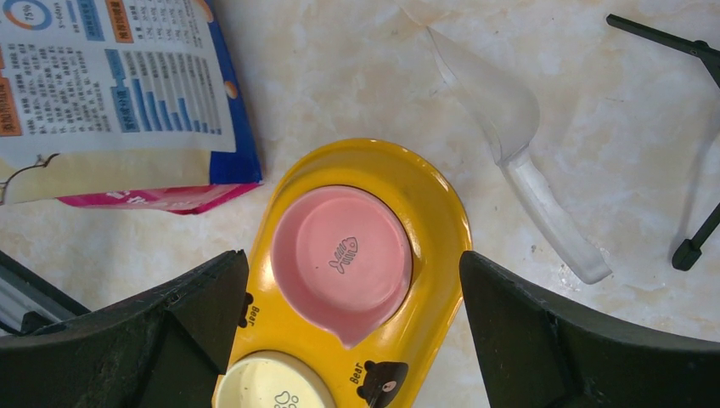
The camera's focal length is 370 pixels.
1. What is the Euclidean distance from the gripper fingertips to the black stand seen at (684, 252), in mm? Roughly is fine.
approximately 259 mm
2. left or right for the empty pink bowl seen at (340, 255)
left
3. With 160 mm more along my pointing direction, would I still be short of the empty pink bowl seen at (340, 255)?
no
